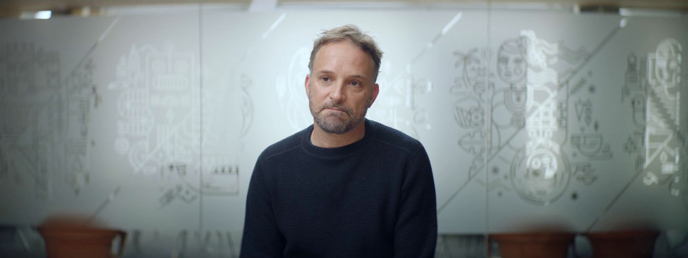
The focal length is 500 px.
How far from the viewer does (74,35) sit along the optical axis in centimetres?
289

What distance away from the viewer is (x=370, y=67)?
5.21 feet

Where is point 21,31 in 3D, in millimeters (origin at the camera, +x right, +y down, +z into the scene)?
(-1899, -576, 2934)

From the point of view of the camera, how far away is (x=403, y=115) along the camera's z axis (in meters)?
2.82

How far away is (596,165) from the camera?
2.97 metres

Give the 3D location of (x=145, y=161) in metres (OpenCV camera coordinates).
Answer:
(-1.14, 0.18, 2.86)

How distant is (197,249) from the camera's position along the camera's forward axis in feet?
9.43

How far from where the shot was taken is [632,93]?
117 inches

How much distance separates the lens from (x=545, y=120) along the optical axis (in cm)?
291

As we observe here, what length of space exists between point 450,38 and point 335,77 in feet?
4.83

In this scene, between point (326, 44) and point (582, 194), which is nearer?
point (326, 44)

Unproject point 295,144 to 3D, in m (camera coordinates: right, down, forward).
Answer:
(-0.16, 0.05, 1.61)

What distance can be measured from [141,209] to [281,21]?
1346 mm

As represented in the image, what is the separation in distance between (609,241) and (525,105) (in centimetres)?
100

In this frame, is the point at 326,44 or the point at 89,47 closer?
the point at 326,44

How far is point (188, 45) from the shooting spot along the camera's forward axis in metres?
2.83

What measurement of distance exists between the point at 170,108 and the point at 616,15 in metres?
2.66

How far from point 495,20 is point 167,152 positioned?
6.65ft

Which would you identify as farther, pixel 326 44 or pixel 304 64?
pixel 304 64

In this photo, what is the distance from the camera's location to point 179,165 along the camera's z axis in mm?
2855

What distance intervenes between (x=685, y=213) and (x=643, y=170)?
0.41m
